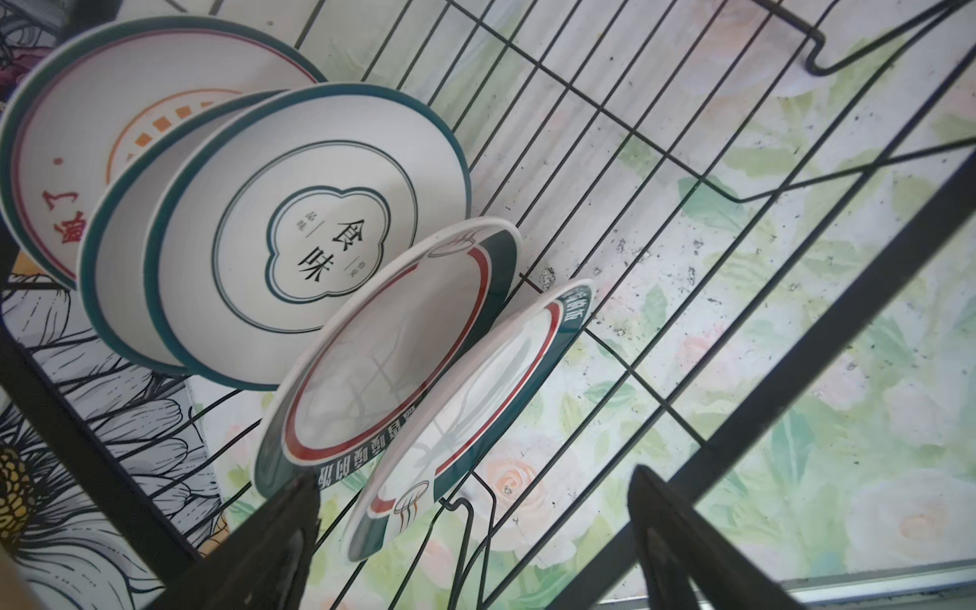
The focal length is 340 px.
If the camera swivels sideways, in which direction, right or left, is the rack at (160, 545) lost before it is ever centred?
Right
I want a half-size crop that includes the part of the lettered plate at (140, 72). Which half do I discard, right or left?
Right
